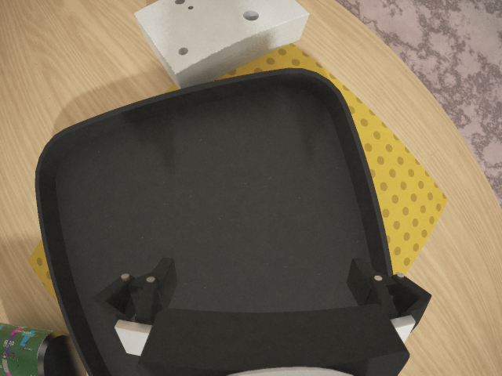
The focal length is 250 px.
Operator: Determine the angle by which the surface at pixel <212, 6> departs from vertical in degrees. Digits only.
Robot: 90
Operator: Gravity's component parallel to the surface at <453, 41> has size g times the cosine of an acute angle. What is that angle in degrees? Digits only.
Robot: 0
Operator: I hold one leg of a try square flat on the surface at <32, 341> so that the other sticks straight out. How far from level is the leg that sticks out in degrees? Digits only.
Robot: 25
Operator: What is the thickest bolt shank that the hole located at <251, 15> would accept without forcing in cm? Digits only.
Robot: 1.4
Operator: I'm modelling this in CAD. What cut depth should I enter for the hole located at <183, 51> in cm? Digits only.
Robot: 0.7
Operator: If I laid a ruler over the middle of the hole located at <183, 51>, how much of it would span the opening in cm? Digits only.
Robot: 0.8
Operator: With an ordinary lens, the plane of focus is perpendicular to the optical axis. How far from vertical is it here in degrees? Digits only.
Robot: 82
